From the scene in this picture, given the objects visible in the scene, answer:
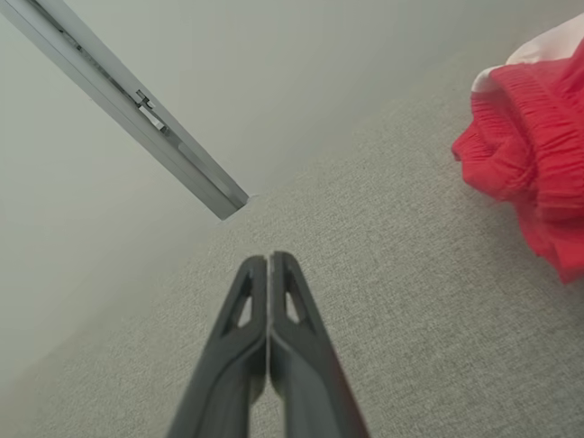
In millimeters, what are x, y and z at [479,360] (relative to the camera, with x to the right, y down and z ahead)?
(85, 64, 205)

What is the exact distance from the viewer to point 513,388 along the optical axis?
0.618ft

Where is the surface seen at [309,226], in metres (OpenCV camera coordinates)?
(0.013, 0.006, 0.363)

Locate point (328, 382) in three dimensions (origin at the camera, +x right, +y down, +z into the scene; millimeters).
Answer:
(6, 26, 69)

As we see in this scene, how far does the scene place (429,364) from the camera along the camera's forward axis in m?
0.217

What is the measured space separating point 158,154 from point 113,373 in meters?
0.451

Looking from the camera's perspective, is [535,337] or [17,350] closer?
[535,337]

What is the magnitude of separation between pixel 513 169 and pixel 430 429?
0.117m

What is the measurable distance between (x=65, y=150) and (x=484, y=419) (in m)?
0.754

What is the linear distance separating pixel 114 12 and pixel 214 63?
0.525ft

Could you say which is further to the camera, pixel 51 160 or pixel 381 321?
pixel 51 160

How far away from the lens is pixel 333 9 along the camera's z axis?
0.656 metres

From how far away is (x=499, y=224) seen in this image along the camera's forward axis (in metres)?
0.246

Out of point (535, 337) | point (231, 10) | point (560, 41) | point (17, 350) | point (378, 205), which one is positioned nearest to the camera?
point (535, 337)

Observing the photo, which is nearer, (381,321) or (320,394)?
(320,394)

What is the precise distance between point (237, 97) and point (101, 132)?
238 mm

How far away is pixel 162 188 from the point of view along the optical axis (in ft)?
2.602

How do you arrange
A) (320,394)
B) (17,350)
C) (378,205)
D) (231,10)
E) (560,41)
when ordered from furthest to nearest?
1. (17,350)
2. (231,10)
3. (378,205)
4. (560,41)
5. (320,394)

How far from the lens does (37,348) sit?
0.978 metres

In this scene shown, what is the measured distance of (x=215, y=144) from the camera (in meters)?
0.766

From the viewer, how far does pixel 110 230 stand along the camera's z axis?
2.722 ft

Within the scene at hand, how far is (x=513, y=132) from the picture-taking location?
8.46 inches

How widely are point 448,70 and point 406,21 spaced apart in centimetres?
29.8
